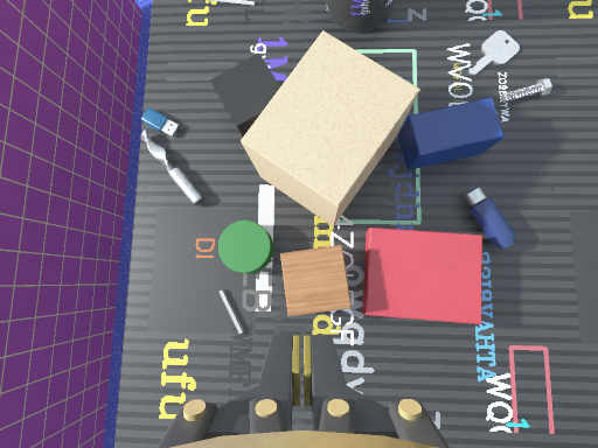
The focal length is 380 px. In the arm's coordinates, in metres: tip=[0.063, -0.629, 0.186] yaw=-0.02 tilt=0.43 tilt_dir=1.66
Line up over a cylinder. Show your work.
Cylinder: pixel (245, 246)
Spot straight below the gripper: (312, 310)
Gap right in the image ≈ -0.054 m
Gap up in the image ≈ 0.049 m
Image right, in the arm's axes = (cos(yaw), sin(yaw)) = (cos(-0.02), sin(-0.02)) = (1.000, -0.020)
Image up, in the arm's axes = (-sin(yaw), cos(yaw)) = (0.020, 1.000)
Move = gap right * image right + gap up * image up = -0.054 * (1.000, -0.020) + 0.049 * (0.020, 1.000) = (-0.053, 0.050) m
Target = tip + move = (0.063, -0.629) + (-0.053, 0.050) = (0.010, -0.579) m
Distance to move = sqrt((-0.053)^2 + 0.050^2) = 0.073 m
Already lined up (within 0.02 m)? 0.073 >= 0.02, so no
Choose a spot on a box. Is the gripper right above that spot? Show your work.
Box: pixel (423, 275)
Spot straight below the gripper: (312, 310)
Gap right in the image ≈ 0.086 m
Gap up in the image ≈ 0.025 m
Image right, in the arm's axes = (cos(yaw), sin(yaw)) = (cos(-0.02), sin(-0.02)) = (1.000, -0.020)
Image up, in the arm's axes = (-sin(yaw), cos(yaw)) = (0.020, 1.000)
Move = gap right * image right + gap up * image up = 0.086 * (1.000, -0.020) + 0.025 * (0.020, 1.000) = (0.086, 0.023) m
Target = tip + move = (0.063, -0.629) + (0.086, 0.023) = (0.149, -0.606) m
Distance to move = sqrt(0.086^2 + 0.023^2) = 0.089 m
Lined up (within 0.02 m)? 0.089 >= 0.02, so no
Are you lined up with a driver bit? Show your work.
Driver bit: pixel (231, 312)
Spot straight below the gripper: (312, 310)
Gap right in the image ≈ -0.069 m
Gap up in the image ≈ -0.004 m
Image right, in the arm's axes = (cos(yaw), sin(yaw)) = (cos(-0.02), sin(-0.02)) = (1.000, -0.020)
Image up, in the arm's axes = (-sin(yaw), cos(yaw)) = (0.020, 1.000)
Move = gap right * image right + gap up * image up = -0.069 * (1.000, -0.020) + (-0.004) * (0.020, 1.000) = (-0.069, -0.003) m
Target = tip + move = (0.063, -0.629) + (-0.069, -0.003) = (-0.006, -0.632) m
Distance to move = sqrt((-0.069)^2 + (-0.003)^2) = 0.069 m
Lined up (within 0.02 m)? 0.069 >= 0.02, so no
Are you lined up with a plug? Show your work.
Plug: pixel (489, 218)
Spot straight below the gripper: (312, 310)
Gap right in the image ≈ 0.143 m
Gap up in the image ≈ 0.071 m
Image right, in the arm's axes = (cos(yaw), sin(yaw)) = (cos(-0.02), sin(-0.02)) = (1.000, -0.020)
Image up, in the arm's axes = (-sin(yaw), cos(yaw)) = (0.020, 1.000)
Move = gap right * image right + gap up * image up = 0.143 * (1.000, -0.020) + 0.071 * (0.020, 1.000) = (0.144, 0.068) m
Target = tip + move = (0.063, -0.629) + (0.144, 0.068) = (0.207, -0.561) m
Distance to move = sqrt(0.144^2 + 0.068^2) = 0.159 m
Lined up (within 0.02 m)? 0.159 >= 0.02, so no
